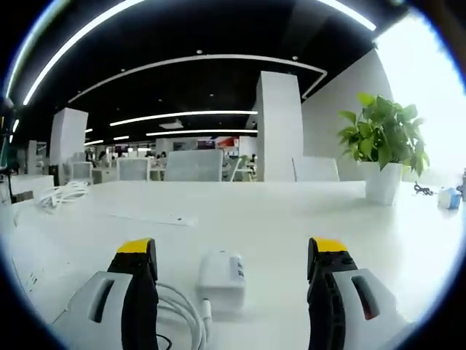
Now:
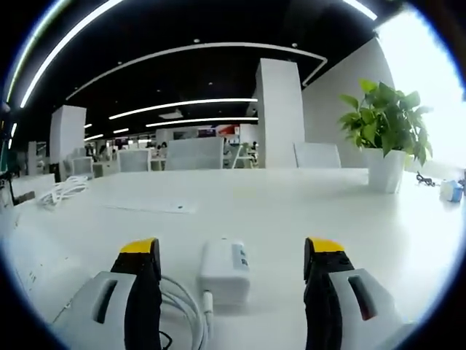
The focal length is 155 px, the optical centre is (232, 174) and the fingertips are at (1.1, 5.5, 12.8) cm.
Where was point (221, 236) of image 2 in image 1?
[220, 249]
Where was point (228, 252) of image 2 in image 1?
[226, 264]
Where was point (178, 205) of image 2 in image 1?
[178, 217]
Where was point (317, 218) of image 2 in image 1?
[313, 231]
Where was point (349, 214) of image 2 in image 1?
[345, 227]
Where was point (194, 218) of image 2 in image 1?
[193, 230]
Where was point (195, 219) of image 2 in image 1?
[194, 231]
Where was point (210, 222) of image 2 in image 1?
[208, 235]
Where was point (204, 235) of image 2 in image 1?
[202, 247]
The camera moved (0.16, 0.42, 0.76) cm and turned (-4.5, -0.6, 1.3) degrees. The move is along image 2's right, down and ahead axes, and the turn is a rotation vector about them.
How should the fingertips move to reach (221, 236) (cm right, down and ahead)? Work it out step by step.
Match in image 1: (220, 249)
Lens distortion: small
With the camera's turn undone = (220, 249) rotated by (4.5, 0.6, -1.3) degrees = (224, 235)
Shift in x = 224 - 221 = 3 px, too small to triangulate
Depth ≈ 19.6 cm
Right of the camera ≈ -1.4 cm
Down from the camera ≈ 8.4 cm
Offset = (right, down, depth) - fingertips = (-1.4, 8.4, 19.6) - (1.1, 5.5, 12.8) = (-2.5, 2.9, 6.8) cm
Between the fingers? no
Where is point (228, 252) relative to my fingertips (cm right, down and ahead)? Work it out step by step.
Match in image 1: (226, 264)
Lens distortion: too large to triangulate
Depth ≈ 10.4 cm
Right of the camera ≈ -0.3 cm
Down from the camera ≈ 5.8 cm
Offset = (right, down, depth) - fingertips = (-0.3, 5.8, 10.4) - (1.1, 5.5, 12.8) = (-1.4, 0.3, -2.4) cm
Between the fingers? yes
